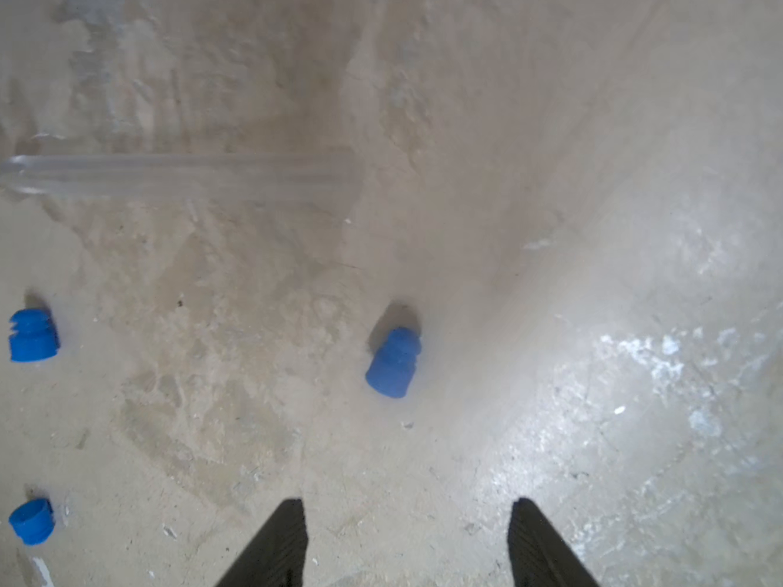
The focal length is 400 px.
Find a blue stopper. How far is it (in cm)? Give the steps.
Pixel: (389, 376)
Edge pixels: (381, 394), (408, 329)
Span in the image = √((408 - 381)² + (394 - 329)²) = 70 px
True span ≈ 2.3 cm
Distance from the camera = focal length · true span / span in the image = 400 · 2.3 / 70 = 13.1 cm
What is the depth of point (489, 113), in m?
0.12
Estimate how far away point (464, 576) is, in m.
0.17
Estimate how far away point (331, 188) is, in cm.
13.8
